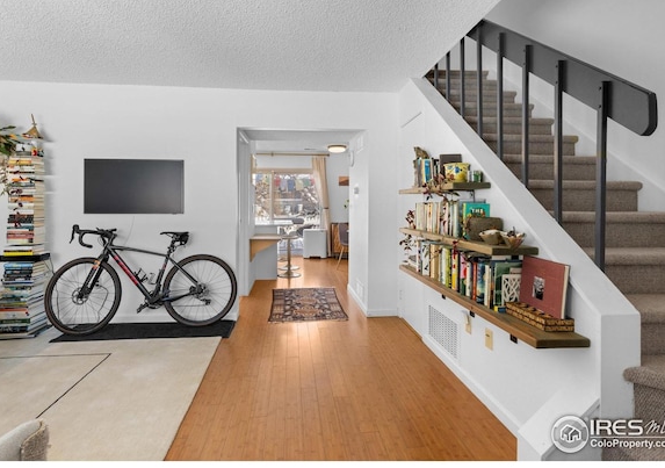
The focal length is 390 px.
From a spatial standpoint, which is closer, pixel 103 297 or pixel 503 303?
pixel 503 303

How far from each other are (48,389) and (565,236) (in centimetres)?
327

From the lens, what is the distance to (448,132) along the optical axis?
2917mm

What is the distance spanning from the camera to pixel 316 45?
9.72 ft

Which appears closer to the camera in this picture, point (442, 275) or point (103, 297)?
point (442, 275)

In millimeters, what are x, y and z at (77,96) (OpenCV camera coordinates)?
(-2576, -1382, 3793)

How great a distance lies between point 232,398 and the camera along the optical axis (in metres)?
2.46

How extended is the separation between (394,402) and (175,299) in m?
2.40

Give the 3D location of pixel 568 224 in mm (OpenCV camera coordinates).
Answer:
(1409, -57, 2346)

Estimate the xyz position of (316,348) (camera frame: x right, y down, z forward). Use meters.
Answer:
(-0.14, 0.98, 3.31)

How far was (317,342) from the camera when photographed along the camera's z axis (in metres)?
3.49

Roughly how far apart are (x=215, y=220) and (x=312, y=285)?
92.5 inches

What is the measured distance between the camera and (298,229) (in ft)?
31.1

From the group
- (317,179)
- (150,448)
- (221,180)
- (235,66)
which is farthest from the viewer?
(317,179)

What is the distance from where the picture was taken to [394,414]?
2.28 m

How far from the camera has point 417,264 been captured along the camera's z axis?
3.22m

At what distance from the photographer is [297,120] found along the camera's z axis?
4.09m

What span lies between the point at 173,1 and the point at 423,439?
2882mm

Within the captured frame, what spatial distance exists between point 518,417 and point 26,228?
14.0ft

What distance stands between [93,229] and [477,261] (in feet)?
12.0

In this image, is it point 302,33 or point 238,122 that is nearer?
point 302,33

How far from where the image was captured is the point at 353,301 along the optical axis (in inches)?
195

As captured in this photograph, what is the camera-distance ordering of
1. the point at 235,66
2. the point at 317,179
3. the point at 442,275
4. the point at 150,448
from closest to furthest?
the point at 150,448 → the point at 442,275 → the point at 235,66 → the point at 317,179
